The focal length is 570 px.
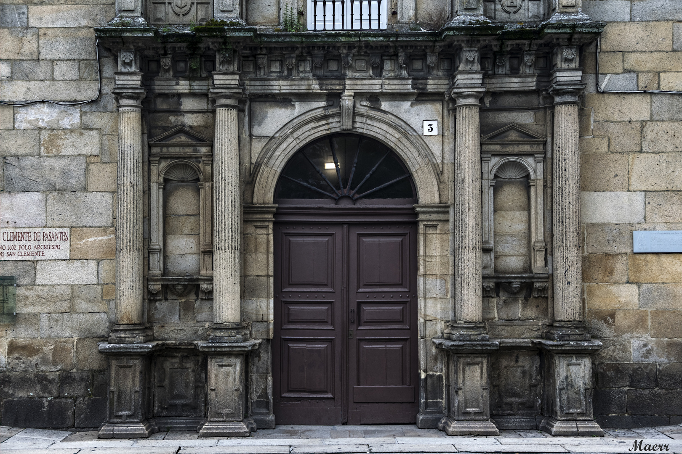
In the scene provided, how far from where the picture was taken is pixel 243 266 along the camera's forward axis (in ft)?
23.3

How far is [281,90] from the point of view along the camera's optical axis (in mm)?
7086

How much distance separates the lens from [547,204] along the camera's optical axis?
7.10 m

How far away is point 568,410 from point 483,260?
200 centimetres

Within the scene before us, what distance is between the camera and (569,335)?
6770mm

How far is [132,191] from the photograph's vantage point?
6.86 metres

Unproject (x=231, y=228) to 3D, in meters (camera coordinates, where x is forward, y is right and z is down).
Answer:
(6.83, -1.30, 0.01)

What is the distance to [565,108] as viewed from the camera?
22.6 ft

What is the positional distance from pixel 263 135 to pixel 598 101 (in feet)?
13.9

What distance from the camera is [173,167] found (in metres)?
7.17

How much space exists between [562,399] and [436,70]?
13.9ft

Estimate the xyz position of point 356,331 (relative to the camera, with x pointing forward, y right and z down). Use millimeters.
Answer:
(7238, 200, 1319)

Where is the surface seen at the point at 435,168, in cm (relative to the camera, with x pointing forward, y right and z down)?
(719, 119, -74)

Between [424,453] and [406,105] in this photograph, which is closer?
[424,453]

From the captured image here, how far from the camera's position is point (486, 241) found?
23.2 ft

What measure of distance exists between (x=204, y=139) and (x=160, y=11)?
5.59 feet

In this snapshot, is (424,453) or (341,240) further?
(341,240)

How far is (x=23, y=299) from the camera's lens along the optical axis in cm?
711

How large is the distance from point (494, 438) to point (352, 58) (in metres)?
4.82

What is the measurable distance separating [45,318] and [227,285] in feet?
7.80
